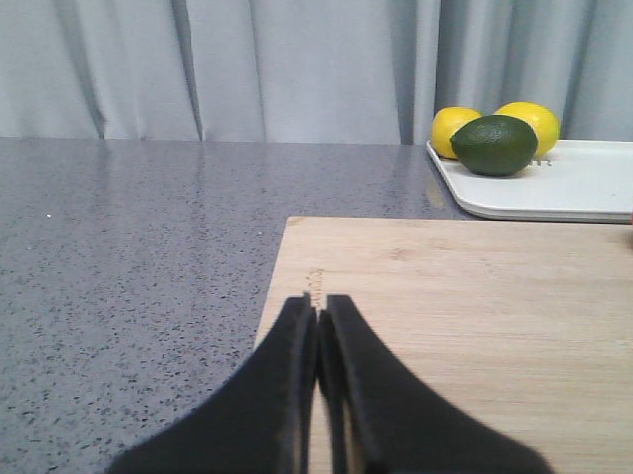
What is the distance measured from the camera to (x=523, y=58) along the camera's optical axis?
0.664 m

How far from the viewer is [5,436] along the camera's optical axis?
0.206 meters

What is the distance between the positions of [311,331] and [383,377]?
31 mm

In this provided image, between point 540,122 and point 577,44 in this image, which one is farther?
point 577,44

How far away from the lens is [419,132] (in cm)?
67.7

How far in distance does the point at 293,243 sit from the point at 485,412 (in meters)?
0.175

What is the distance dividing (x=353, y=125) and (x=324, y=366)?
0.595 m

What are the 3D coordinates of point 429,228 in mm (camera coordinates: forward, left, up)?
(368, -85, 6)

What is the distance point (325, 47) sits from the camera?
62.8cm

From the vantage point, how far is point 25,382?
236mm

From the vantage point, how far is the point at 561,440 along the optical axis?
186 millimetres

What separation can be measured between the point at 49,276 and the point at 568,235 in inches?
14.22

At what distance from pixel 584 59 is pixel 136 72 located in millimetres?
602

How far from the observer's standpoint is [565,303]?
273 millimetres

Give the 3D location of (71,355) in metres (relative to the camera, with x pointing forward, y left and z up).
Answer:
(0.254, 0.124, -0.060)

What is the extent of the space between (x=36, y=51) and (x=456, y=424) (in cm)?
72.8

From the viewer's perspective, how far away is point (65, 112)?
2.181ft

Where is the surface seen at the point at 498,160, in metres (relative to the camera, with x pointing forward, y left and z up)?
(0.506, -0.188, 0.079)

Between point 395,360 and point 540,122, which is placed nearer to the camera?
point 395,360

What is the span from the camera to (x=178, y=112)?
0.662 metres

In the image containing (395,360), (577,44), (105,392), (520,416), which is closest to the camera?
(395,360)

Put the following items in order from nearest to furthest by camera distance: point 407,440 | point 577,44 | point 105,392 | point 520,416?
point 407,440, point 520,416, point 105,392, point 577,44
